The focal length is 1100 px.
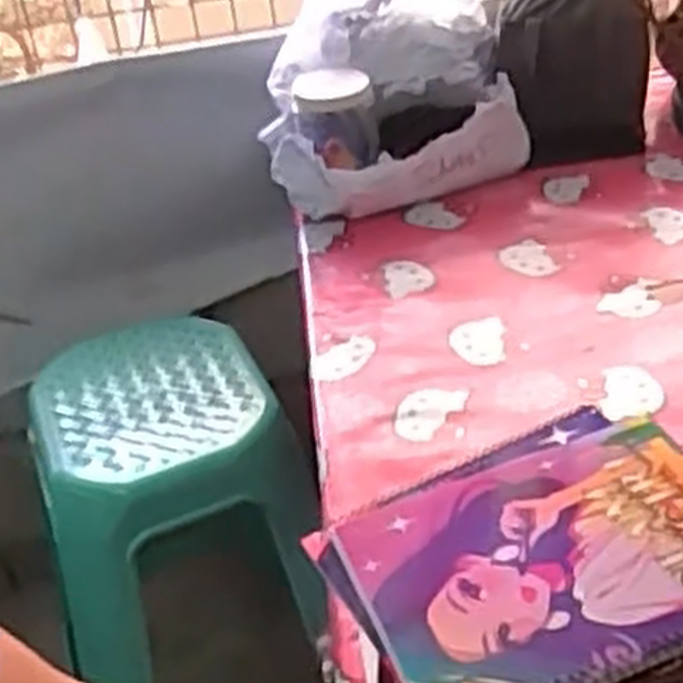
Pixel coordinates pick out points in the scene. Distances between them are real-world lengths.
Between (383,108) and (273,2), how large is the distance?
23.8 centimetres

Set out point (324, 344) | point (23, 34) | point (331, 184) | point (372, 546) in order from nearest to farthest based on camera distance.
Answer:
point (372, 546)
point (324, 344)
point (331, 184)
point (23, 34)

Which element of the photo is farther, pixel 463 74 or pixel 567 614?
pixel 463 74

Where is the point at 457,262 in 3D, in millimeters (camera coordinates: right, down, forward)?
(132, -90, 1243)

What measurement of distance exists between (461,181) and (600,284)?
247 millimetres

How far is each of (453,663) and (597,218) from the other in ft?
2.764

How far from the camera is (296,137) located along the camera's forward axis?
4.268ft

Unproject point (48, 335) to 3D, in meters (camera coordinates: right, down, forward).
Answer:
(-0.422, -0.011, 1.631)

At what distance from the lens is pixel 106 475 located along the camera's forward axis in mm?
1248

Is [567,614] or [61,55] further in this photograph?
[61,55]

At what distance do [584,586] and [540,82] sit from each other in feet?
3.291

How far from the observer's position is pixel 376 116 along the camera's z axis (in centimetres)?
138.7

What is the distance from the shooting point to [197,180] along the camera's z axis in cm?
159.9

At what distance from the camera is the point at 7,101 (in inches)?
58.65

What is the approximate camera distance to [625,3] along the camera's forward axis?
139.1 cm

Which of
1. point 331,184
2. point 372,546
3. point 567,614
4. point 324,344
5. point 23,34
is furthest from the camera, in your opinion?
point 23,34

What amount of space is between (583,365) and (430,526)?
53.2 cm

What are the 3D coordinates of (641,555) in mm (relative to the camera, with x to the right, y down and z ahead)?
(153, 108, 571)

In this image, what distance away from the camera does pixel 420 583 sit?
1.880ft

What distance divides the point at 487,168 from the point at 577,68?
222 millimetres

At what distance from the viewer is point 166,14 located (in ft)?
4.836

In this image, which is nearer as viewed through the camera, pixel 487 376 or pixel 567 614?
pixel 567 614

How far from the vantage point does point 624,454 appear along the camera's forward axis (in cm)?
63.1
